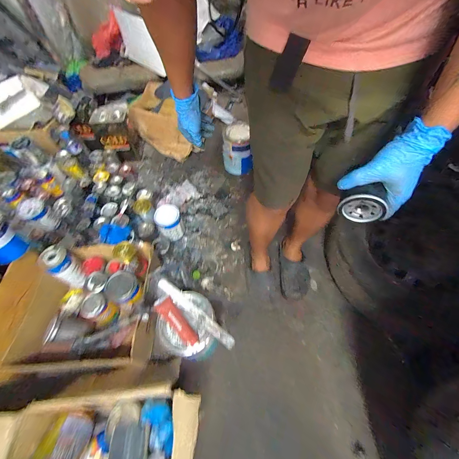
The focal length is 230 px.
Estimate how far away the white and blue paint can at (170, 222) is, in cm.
99.8
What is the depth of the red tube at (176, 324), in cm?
62.7
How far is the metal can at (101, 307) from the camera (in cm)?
78.0
